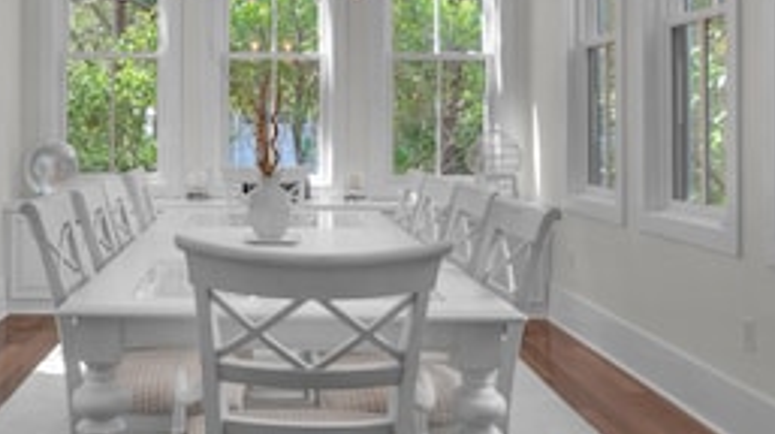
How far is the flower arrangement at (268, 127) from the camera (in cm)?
333.6
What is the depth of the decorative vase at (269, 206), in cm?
335.0
